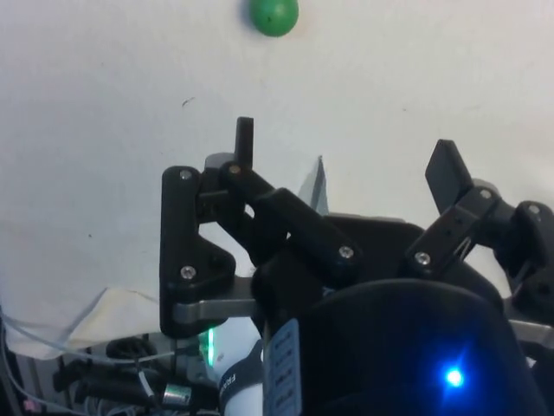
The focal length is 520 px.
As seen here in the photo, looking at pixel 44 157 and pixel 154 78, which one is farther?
pixel 44 157

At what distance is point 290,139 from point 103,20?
0.705 feet

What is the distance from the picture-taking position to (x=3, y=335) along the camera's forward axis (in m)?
0.739

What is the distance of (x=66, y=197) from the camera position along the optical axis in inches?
23.33

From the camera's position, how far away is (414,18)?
0.499 meters

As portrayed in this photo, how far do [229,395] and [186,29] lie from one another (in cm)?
38.5

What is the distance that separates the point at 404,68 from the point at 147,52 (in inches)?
9.90

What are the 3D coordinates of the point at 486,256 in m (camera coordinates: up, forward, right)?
(-0.050, 0.689, 0.271)

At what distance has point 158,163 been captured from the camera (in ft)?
1.887

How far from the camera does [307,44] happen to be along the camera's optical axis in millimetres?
506

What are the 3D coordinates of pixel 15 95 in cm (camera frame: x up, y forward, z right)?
(11.7, 51.3, -25.5)

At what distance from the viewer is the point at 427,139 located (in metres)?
0.584

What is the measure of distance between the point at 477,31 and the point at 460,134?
0.372ft

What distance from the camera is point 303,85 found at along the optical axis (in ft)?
1.744

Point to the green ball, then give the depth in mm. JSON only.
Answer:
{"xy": [273, 15], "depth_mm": 448}

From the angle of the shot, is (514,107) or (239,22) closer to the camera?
(239,22)

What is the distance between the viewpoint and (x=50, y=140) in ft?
1.794

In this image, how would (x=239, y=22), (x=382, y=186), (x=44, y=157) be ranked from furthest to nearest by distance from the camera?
(x=382, y=186) → (x=44, y=157) → (x=239, y=22)
